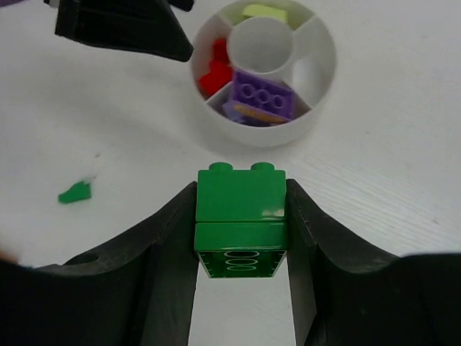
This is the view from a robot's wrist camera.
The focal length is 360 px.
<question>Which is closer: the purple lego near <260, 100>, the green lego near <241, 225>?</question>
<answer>The green lego.</answer>
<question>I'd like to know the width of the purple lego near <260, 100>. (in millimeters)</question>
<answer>43 millimeters.</answer>
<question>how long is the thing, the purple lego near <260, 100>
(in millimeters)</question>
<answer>62 millimeters.</answer>
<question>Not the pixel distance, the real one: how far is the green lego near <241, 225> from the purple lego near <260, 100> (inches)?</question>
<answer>8.3 inches.</answer>
